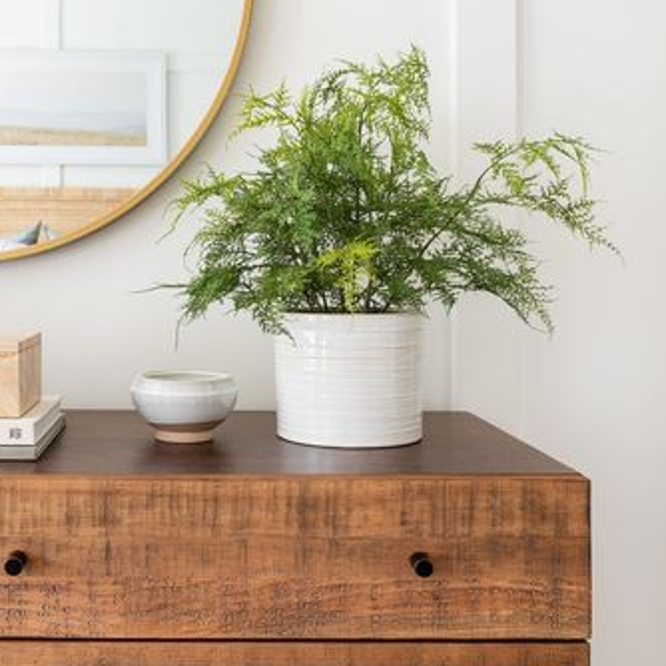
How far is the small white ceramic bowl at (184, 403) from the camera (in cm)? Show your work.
Edges: (130, 394), (237, 394)
Actual size ≈ 13.6 cm
Apparent size = 237 − 130 = 107 px
Focal length ≈ 1020 px
Distance = focal length × actual size ÷ apparent size = 1020 × 13.6 ÷ 107 = 129.6 cm
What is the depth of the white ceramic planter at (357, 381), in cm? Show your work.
Edges: (274, 381), (423, 381)
Actual size ≈ 18.3 cm
Apparent size = 423 − 274 = 149 px
Distance = focal length × actual size ÷ apparent size = 1020 × 18.3 ÷ 149 = 125.3 cm
